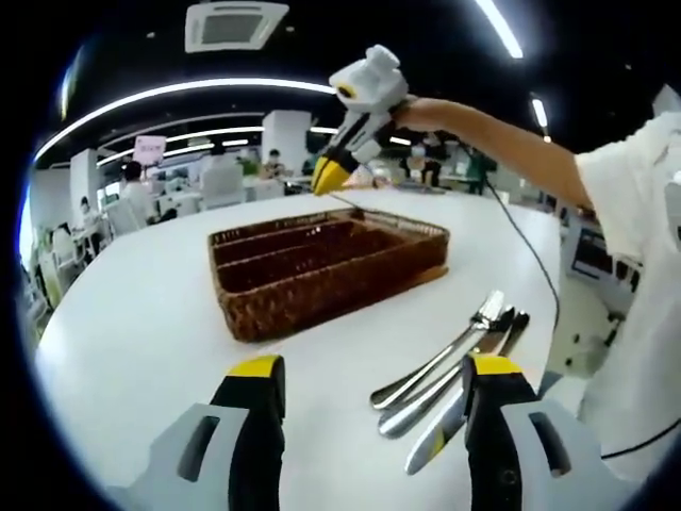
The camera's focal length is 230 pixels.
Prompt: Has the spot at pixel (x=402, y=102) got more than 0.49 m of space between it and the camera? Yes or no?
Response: No.

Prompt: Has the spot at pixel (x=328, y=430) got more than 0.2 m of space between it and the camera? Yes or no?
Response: No.

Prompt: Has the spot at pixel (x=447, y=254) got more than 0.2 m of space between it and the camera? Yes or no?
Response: Yes.

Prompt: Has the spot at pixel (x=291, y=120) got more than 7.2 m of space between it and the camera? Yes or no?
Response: No.

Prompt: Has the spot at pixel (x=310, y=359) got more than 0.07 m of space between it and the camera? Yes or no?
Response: Yes.

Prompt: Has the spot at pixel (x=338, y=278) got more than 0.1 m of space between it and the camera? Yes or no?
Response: Yes.

